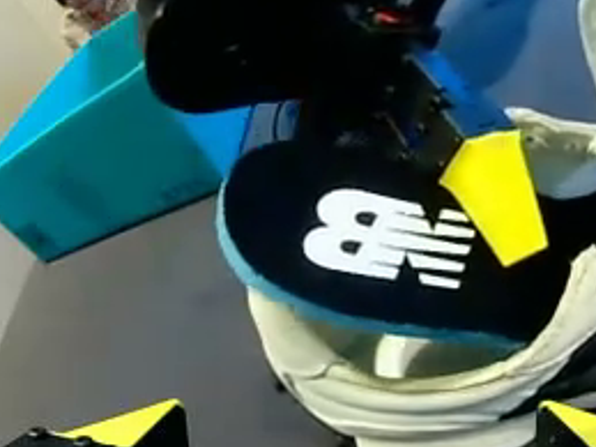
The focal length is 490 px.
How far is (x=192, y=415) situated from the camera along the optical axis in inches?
11.59

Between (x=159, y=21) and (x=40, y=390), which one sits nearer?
(x=159, y=21)

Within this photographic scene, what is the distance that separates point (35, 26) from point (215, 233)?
7.934 ft

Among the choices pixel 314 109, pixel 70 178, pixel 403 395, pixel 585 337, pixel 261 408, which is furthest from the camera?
pixel 70 178

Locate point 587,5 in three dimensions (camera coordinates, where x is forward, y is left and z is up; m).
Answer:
(0.114, -0.083, 0.065)

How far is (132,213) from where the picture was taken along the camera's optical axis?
480 mm

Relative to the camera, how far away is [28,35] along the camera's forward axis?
6.891ft

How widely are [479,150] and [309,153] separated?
52 mm

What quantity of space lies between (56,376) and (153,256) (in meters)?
0.149

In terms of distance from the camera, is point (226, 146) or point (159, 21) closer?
point (159, 21)

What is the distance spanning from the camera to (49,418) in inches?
14.36

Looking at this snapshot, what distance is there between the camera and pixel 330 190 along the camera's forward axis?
5.60 inches

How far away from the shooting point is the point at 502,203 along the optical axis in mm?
138

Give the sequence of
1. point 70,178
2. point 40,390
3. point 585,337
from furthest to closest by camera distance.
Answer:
point 70,178 > point 40,390 > point 585,337

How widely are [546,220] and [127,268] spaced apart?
392 mm

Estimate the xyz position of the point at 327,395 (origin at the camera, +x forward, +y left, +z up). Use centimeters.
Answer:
(16.7, -1.0, -6.1)

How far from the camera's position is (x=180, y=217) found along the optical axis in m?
0.459

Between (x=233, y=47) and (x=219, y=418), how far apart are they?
218 mm

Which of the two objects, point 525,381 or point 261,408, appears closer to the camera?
point 525,381

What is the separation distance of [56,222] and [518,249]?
49.7cm

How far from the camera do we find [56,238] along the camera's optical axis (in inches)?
20.49

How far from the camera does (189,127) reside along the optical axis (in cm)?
41.0

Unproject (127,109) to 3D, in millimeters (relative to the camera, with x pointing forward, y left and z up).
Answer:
(389, 146, 95)
